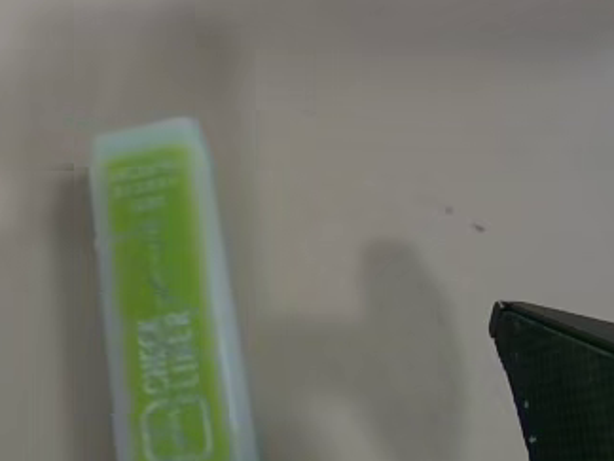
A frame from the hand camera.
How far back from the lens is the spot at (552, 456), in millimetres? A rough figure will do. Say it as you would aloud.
ninety-three millimetres
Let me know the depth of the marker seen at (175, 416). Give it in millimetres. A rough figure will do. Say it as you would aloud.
one hundred nineteen millimetres
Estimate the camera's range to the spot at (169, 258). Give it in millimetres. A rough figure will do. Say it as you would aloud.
one hundred thirty millimetres
